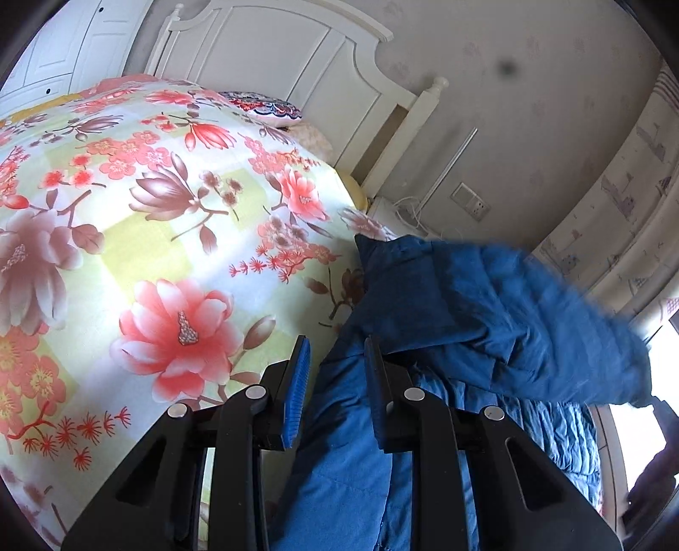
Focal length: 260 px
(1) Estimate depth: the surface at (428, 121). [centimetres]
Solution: 81.3
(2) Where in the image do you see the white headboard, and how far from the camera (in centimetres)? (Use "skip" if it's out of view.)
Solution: (297, 68), 76.8 centimetres
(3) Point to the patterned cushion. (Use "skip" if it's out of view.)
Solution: (265, 107)
